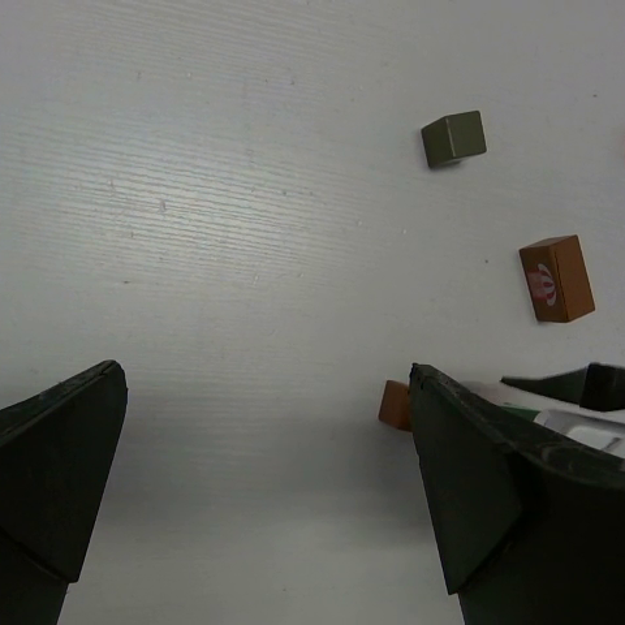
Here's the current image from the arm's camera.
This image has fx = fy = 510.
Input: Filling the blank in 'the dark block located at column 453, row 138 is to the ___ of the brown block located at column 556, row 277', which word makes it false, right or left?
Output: right
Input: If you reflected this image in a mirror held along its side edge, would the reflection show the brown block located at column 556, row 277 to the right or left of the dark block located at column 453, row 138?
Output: left
